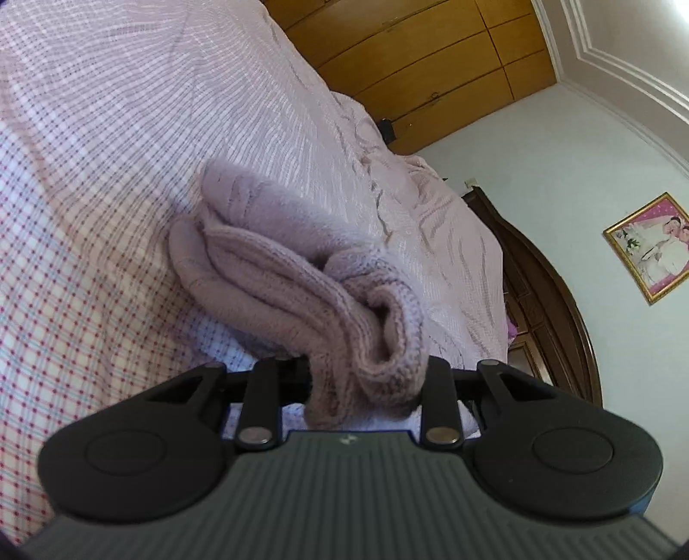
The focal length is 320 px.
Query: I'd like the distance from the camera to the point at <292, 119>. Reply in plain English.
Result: In this image, the depth of the point at <292, 119> is roughly 1.9 feet.
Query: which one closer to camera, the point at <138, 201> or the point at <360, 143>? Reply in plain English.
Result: Between the point at <138, 201> and the point at <360, 143>, the one closer to the camera is the point at <138, 201>.
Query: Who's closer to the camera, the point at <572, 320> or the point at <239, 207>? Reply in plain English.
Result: Of the point at <572, 320> and the point at <239, 207>, the lower depth value goes to the point at <239, 207>.
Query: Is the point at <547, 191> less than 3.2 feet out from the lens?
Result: No
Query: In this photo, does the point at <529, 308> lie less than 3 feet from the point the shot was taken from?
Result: No
